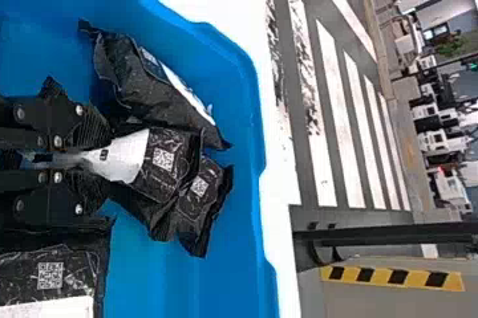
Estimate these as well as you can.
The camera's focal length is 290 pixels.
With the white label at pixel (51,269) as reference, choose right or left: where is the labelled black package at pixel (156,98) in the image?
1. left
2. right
2
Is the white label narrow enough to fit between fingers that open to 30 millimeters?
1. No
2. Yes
2
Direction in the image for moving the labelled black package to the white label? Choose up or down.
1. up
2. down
2
